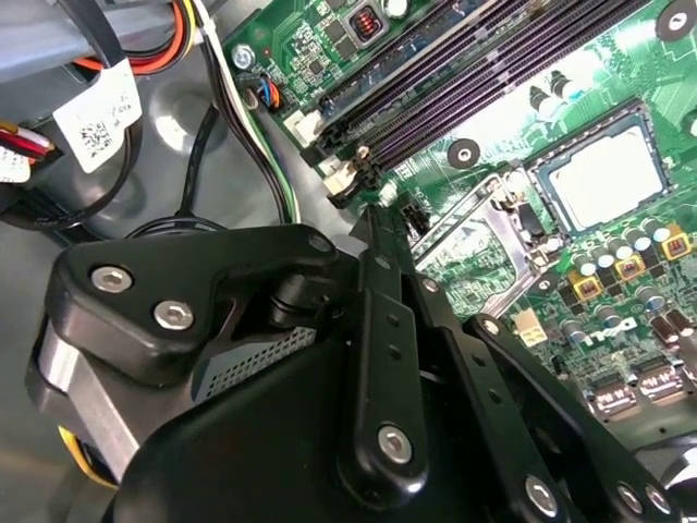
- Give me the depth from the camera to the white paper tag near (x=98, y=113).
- 0.081 m
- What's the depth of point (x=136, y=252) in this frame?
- 0.080 m
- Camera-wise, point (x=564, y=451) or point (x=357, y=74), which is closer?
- point (x=564, y=451)
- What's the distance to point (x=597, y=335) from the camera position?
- 0.210 m
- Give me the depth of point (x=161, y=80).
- 0.159 m
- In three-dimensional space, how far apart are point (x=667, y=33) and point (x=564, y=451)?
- 0.134 m
